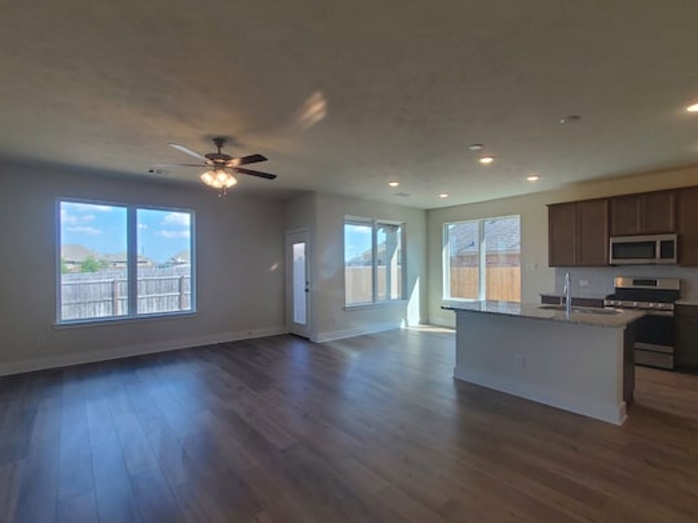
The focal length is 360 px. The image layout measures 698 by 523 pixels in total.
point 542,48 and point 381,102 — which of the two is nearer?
point 542,48

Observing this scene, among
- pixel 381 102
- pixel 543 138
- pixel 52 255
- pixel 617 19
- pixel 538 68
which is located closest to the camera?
pixel 617 19

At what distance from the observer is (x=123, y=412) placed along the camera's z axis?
3472 millimetres

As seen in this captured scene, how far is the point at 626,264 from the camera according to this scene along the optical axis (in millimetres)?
5159

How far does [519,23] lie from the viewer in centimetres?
195

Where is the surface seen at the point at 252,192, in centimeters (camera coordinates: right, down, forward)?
(-176, -126, 657)

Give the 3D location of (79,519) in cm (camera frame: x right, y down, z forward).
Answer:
(-153, 147, 203)

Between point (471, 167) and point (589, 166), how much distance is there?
1559mm

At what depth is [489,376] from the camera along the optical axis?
3994 millimetres

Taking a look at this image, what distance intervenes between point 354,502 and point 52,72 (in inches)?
135

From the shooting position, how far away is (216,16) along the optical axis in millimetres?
1923

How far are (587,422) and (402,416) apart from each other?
1.63 metres

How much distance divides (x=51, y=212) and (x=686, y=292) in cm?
889

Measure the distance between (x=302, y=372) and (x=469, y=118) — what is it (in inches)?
139

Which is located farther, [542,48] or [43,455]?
[43,455]

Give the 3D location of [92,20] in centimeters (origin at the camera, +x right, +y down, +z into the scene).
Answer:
(-138, -130, 196)

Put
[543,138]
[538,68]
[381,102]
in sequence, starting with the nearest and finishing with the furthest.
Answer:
[538,68]
[381,102]
[543,138]

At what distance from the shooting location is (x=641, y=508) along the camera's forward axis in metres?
1.99

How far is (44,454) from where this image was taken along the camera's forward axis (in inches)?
108

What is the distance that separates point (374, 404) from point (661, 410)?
2740 millimetres

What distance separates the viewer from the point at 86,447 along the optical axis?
284 centimetres

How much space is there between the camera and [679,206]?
4.64 meters

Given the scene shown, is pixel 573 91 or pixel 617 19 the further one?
pixel 573 91
